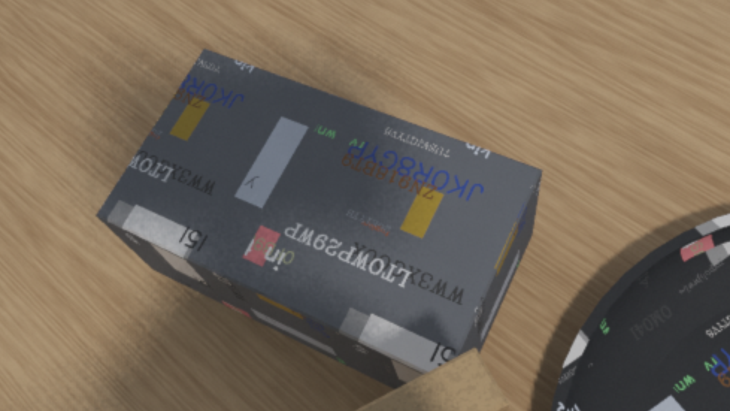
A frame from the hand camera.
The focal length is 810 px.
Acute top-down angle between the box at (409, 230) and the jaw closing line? 28°.
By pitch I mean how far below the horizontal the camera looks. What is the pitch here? 65°.
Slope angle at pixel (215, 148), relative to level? 0°.
